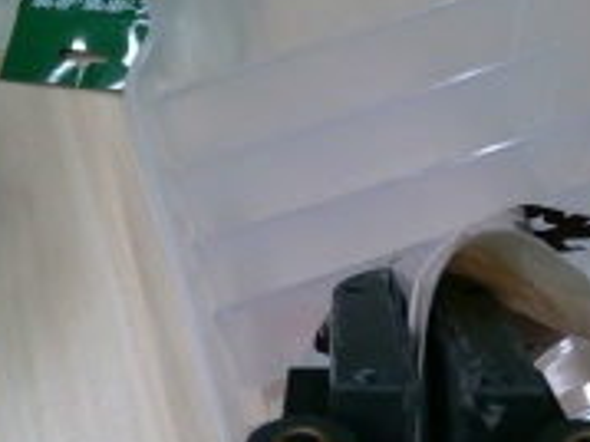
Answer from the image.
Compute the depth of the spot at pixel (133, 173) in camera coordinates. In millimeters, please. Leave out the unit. 290
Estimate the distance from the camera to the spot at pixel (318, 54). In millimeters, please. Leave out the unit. 232
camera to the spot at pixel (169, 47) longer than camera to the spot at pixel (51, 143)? nope
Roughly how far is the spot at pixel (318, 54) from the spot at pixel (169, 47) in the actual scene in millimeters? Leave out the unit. 53
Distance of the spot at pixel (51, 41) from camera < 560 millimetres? yep
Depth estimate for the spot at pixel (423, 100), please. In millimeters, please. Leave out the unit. 243
